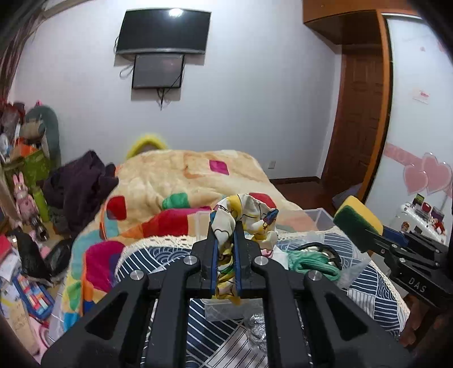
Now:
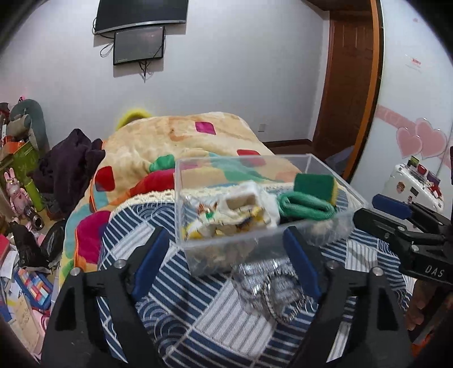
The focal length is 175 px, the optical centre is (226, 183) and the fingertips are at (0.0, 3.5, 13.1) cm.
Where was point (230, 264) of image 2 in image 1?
[242, 313]
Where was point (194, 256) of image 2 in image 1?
[213, 306]
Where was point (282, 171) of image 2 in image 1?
[291, 218]
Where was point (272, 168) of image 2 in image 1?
[282, 213]
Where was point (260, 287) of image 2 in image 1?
[268, 333]
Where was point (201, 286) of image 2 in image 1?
[214, 330]
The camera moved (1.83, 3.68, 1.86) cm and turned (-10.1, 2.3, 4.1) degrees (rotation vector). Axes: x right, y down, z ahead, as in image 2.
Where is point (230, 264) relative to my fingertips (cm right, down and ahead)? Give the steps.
In image 1: (242, 313)
Lens distortion: too large to triangulate
Depth by eye ≈ 17.5 cm
Right of the camera ≈ 0.3 cm
Down from the camera ≈ 8.8 cm
Offset = (right, down, depth) - fingertips = (0.3, 8.8, 17.5) - (0.0, 3.5, 13.1) = (0.3, 5.3, 4.4) cm
Would closing now pinch that exact spot? no
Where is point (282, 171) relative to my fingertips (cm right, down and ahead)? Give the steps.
In image 1: (291, 218)
Lens distortion: too large to triangulate
Depth by eye ≈ 32.7 cm
Right of the camera ≈ 10.8 cm
Down from the camera ≈ -2.2 cm
Offset = (right, down, depth) - fingertips = (10.8, -2.2, 32.7) - (0.0, 3.5, 13.1) = (10.8, -5.7, 19.6) cm
Would closing now pinch that exact spot? no
